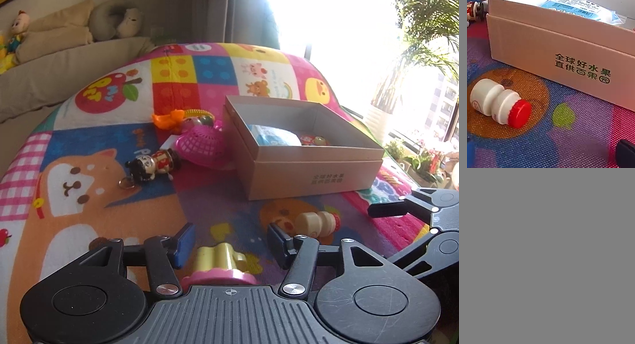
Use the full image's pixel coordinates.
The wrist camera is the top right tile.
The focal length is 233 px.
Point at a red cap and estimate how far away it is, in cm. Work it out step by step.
Position in the image: (519, 114)
Edges: (513, 127), (526, 101)
Size in pixels = sqrt((526 - 513)^2 + (127 - 101)^2) = 29 px
Physical size: about 2.1 cm
Distance from the camera = focal length * physical size / size in pixels = 233 * 2.1 / 29 = 16.9 cm
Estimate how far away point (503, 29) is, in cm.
20.7
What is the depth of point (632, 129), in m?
0.172
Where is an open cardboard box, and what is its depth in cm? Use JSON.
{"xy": [603, 65], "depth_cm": 17.3}
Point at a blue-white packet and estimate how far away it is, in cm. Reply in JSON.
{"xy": [579, 6], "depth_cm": 23.9}
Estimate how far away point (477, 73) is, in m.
0.223
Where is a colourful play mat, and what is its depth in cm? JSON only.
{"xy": [572, 155], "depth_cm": 15.5}
